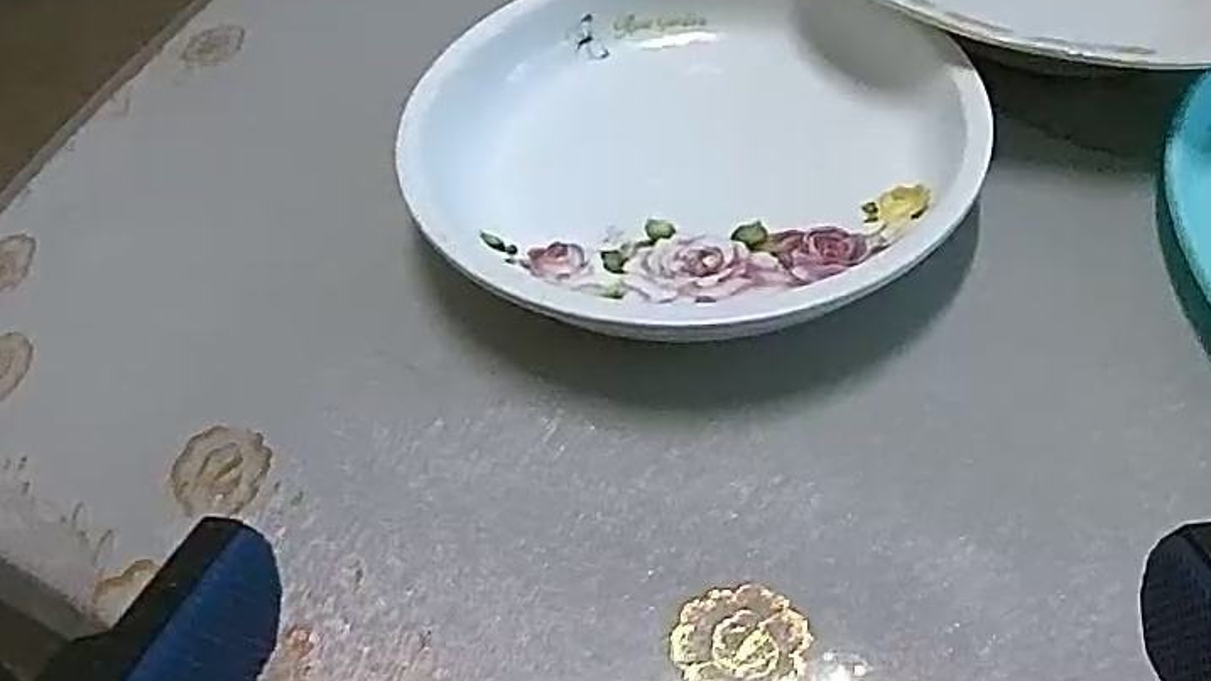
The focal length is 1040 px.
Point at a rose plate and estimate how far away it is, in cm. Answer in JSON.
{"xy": [693, 146], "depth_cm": 29.1}
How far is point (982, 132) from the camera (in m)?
0.253
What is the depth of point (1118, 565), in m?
0.195
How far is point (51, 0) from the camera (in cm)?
207.0
